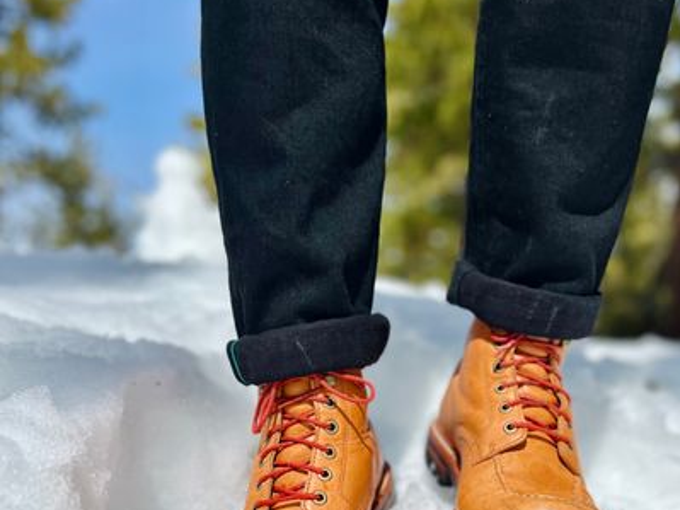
The range from the camera to the rolled jean cuff at pixel (x=309, y=348) is 106.9 cm.
